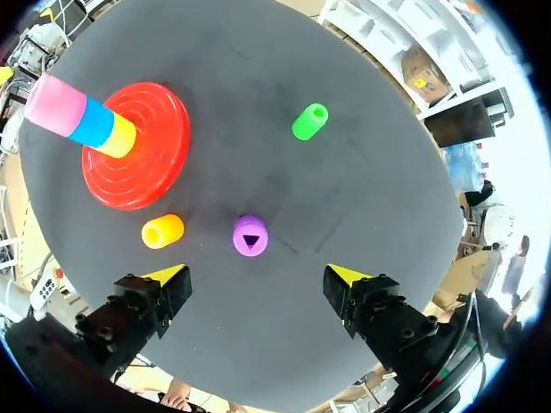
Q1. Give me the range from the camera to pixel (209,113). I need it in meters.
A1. ~0.200 m

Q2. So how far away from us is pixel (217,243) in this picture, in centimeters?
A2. ~21.0 cm

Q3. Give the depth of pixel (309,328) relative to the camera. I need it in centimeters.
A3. ~23.6 cm

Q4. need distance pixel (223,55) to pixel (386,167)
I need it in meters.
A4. ~0.291 m

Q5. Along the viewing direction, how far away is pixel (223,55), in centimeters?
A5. ~19.7 cm

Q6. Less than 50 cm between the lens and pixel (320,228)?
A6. Yes

